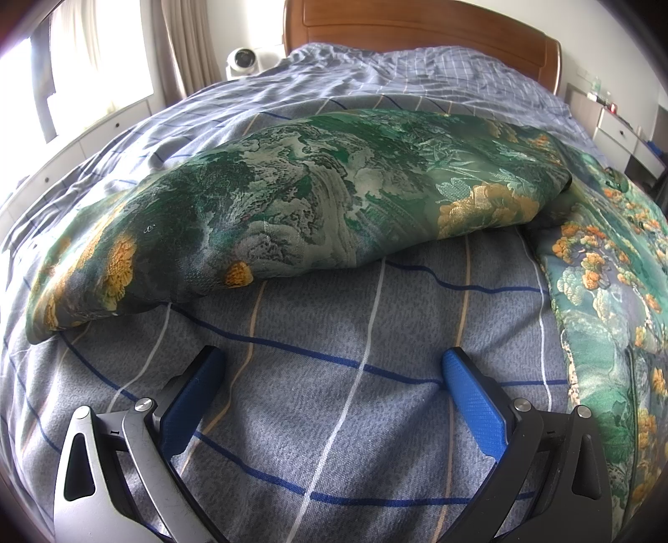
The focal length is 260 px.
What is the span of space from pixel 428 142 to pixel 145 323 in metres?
0.194

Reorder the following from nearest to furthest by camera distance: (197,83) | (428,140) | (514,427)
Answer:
(514,427) → (428,140) → (197,83)

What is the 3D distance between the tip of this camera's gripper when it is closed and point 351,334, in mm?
39

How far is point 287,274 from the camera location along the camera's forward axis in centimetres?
9.6

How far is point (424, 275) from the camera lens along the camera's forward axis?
0.359 ft

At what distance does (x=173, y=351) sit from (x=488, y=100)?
1.017 meters

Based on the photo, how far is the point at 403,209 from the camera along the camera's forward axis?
0.104 m

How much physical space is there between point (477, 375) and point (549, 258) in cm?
9.8

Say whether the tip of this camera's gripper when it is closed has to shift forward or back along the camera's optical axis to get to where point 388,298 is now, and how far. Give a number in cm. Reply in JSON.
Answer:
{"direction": "back", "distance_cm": 2.7}

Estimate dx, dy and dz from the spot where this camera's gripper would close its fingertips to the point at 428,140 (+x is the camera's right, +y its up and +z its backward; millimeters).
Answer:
(65, 130, -21)

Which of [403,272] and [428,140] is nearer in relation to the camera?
[403,272]

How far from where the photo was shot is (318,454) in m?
0.067

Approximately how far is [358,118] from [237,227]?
0.127 metres

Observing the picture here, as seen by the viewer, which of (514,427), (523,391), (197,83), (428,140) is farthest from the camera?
(197,83)

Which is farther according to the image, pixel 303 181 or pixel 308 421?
pixel 303 181

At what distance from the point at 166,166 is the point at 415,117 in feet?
0.793

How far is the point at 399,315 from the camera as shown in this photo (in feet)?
0.320

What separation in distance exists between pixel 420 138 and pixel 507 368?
14.8cm

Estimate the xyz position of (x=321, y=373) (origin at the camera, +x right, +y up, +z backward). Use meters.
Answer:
(-0.004, -0.033, -0.086)

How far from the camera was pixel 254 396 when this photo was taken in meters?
0.081

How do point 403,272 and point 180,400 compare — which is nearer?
point 180,400

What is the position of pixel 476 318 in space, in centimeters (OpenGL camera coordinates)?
(5.9, -1.6, -9.5)

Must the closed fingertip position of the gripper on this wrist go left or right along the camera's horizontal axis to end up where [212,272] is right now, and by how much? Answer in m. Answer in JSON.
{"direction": "left", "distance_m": 0.044}

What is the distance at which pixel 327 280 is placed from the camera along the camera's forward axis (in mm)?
107

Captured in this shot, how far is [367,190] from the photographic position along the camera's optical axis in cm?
10.7

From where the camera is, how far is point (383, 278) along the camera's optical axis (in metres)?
0.109

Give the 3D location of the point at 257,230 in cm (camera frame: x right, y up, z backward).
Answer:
(-2.8, 1.8, -9.0)
